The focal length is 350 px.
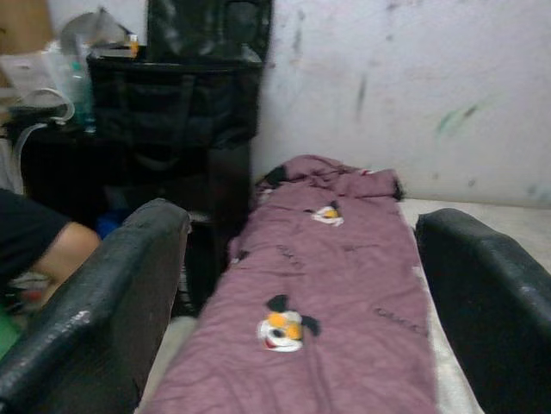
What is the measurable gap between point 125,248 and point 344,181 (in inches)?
45.87

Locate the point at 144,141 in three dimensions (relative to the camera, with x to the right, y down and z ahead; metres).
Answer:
(-0.357, -0.164, 0.958)

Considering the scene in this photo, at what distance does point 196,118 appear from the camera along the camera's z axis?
91.5 cm

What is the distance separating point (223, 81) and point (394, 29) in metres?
0.593

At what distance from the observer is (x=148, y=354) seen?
7.4 cm

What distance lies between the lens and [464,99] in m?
1.120

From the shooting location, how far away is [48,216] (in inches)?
31.25

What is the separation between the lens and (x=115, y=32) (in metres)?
1.259

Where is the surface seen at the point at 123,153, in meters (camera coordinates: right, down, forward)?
(-0.452, -0.146, 1.048)

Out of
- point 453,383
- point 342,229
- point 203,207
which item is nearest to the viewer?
point 453,383

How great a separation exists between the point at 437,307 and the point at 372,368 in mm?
528

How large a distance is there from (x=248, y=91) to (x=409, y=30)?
0.553 metres

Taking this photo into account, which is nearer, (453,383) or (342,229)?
(453,383)

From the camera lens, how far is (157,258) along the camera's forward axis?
7.6 cm

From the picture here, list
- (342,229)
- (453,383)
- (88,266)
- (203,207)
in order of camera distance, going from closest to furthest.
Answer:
(88,266), (453,383), (342,229), (203,207)

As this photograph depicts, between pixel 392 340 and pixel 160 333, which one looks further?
pixel 392 340

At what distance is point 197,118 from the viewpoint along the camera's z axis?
91.4 centimetres

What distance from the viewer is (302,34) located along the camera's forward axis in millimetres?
1163

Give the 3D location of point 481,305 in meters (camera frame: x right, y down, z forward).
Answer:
(0.043, 0.021, 0.072)

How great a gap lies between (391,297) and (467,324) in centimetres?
68.6

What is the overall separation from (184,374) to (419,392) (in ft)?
1.182

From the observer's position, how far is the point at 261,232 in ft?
3.176

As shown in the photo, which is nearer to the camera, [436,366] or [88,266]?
[88,266]
